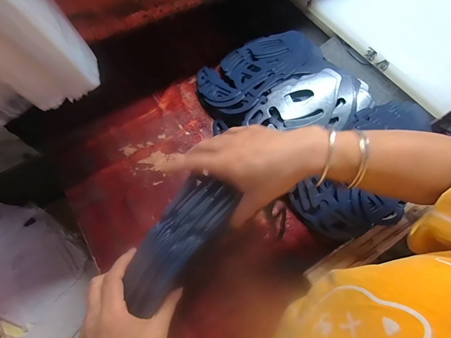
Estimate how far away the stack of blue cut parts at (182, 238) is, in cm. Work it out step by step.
Edges: (225, 182), (128, 312)
Physical size ~ 17.0 cm
Size in pixels = sqrt((225 - 128)**2 + (312 - 182)**2) = 162 px
Focal length ~ 260 px
Depth = focal length * physical size / size in pixels = 260 * 17.0 / 162 = 27.3 cm
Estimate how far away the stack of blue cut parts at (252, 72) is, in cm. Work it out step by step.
Edges: (202, 104), (311, 41)
Physical size ~ 22.7 cm
Size in pixels = sqrt((311 - 202)**2 + (104 - 41)**2) = 126 px
Depth = focal length * physical size / size in pixels = 260 * 22.7 / 126 = 46.8 cm
